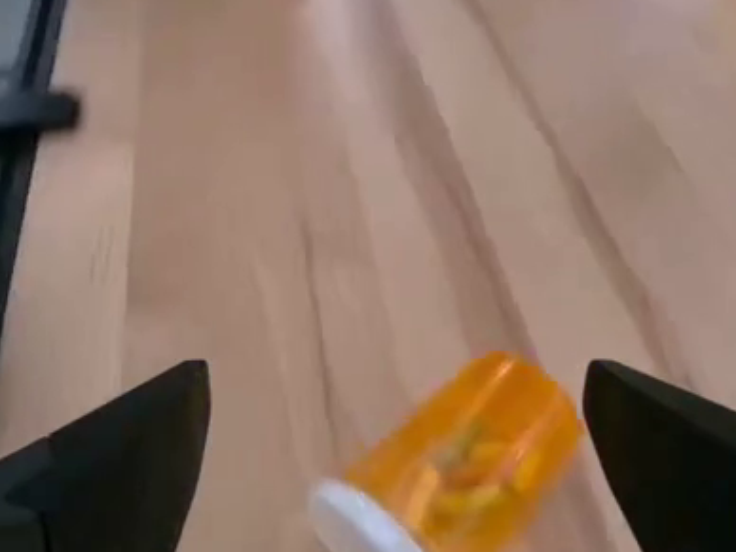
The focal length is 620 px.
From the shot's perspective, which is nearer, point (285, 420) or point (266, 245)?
point (285, 420)

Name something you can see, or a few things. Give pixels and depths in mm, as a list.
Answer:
- bottle [446, 475]: 147 mm

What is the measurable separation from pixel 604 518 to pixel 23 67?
1.081ft

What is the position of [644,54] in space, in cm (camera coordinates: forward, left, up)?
(32.2, -14.1, 11.4)

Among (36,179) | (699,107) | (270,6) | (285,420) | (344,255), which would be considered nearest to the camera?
(285,420)

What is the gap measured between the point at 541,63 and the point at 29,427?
28.0 cm

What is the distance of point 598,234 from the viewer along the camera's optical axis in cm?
24.8

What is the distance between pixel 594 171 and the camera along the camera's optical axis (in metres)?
0.270

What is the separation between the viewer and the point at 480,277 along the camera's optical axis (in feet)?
0.767

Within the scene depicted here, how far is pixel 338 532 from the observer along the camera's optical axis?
0.149m

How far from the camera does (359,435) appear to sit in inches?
7.68

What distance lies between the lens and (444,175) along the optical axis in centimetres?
26.6

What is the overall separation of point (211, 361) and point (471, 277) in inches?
3.93

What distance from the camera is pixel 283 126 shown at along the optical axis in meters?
0.283

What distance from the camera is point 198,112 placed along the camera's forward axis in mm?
287

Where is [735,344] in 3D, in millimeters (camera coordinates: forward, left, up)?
(219, -127, -24)

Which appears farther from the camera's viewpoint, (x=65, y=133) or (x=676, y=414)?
(x=65, y=133)

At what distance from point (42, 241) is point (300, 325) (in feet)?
0.368
